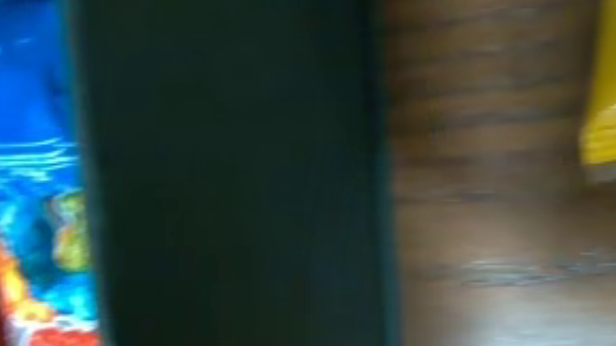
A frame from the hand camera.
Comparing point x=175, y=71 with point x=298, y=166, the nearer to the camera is point x=175, y=71.
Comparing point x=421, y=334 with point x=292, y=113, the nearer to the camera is point x=292, y=113.
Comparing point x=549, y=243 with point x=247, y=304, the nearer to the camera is point x=247, y=304.
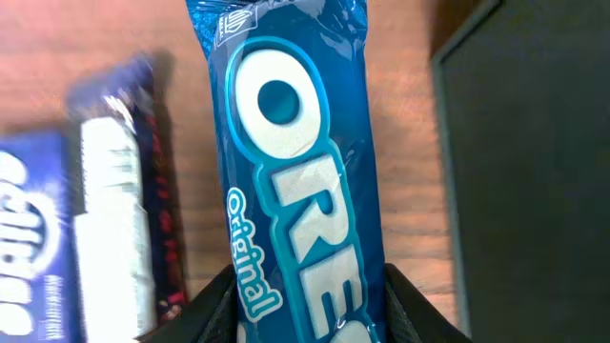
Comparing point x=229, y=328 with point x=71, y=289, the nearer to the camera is point x=229, y=328.
